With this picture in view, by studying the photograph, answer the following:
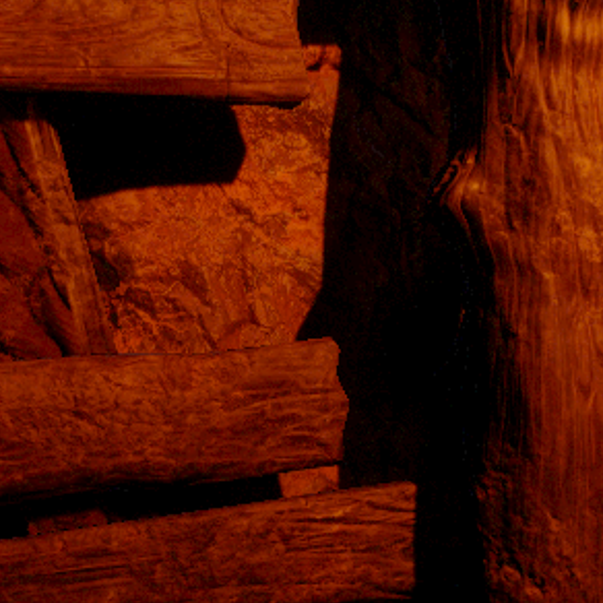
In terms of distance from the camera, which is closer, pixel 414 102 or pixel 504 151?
pixel 504 151

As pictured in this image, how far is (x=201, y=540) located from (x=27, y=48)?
35.9 inches

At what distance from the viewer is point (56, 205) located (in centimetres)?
120

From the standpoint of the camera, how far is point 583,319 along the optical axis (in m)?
1.21

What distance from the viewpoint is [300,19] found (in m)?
1.61

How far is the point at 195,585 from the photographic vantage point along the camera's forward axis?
117 cm

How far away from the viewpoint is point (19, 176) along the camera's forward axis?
118 cm

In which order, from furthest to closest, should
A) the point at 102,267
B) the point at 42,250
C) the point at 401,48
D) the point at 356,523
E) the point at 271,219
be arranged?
1. the point at 401,48
2. the point at 271,219
3. the point at 102,267
4. the point at 356,523
5. the point at 42,250

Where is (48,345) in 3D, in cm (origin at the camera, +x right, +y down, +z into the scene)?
(-47, 8, 117)

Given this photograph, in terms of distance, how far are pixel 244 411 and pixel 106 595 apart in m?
0.42

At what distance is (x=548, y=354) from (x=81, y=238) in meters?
0.86

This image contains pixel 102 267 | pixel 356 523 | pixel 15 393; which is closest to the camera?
pixel 15 393

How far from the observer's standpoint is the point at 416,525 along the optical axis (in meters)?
1.36

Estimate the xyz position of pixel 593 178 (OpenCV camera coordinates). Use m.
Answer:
(0.49, -0.20, 1.21)

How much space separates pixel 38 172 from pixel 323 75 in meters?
0.72

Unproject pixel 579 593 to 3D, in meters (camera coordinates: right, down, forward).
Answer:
(0.49, 0.53, 1.18)

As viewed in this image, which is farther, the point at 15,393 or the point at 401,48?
the point at 401,48

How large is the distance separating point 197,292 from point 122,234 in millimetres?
201

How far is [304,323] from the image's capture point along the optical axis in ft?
5.15

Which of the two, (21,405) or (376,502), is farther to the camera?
(376,502)

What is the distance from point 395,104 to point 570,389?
0.82 m

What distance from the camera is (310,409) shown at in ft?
4.16

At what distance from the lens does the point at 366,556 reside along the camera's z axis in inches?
51.4
